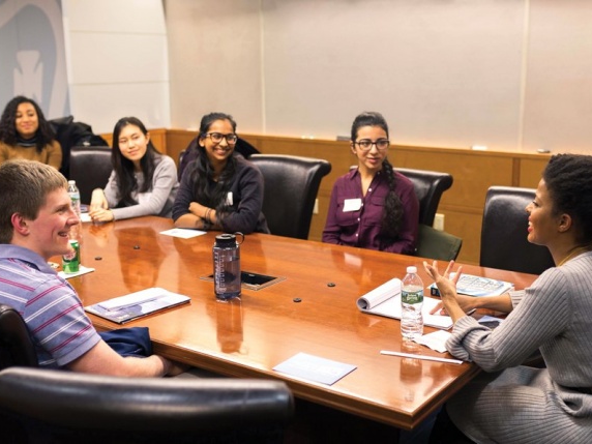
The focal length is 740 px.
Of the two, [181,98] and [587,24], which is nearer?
[587,24]

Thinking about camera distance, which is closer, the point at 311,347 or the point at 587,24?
the point at 311,347

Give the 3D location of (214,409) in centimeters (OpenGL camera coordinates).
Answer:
(-11, -26, -103)

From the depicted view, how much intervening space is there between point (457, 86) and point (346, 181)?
194 cm

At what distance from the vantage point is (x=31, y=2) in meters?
6.58

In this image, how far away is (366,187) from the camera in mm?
3573

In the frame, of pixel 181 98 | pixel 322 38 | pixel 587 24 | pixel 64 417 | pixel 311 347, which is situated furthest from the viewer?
pixel 181 98

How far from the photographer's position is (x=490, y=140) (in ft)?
16.8

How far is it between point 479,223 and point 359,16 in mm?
1798

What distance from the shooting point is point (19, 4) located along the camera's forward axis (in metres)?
6.55

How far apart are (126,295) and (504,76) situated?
11.1ft

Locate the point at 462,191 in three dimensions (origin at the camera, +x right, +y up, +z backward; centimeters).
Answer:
(118, 21, -522)

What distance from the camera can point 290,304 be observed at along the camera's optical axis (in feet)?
7.95

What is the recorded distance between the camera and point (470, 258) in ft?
17.3

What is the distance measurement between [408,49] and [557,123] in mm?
1218

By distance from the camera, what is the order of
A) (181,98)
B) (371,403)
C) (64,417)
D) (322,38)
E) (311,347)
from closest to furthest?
(64,417) → (371,403) → (311,347) → (322,38) → (181,98)

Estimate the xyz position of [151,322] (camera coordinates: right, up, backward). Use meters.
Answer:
(-0.45, -0.31, -2.29)

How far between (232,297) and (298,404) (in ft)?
1.37

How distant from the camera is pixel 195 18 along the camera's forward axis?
21.7 feet

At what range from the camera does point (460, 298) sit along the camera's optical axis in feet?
7.43

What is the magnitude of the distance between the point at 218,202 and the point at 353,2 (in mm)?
2618

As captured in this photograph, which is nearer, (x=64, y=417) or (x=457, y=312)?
(x=64, y=417)

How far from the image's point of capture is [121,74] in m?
6.49
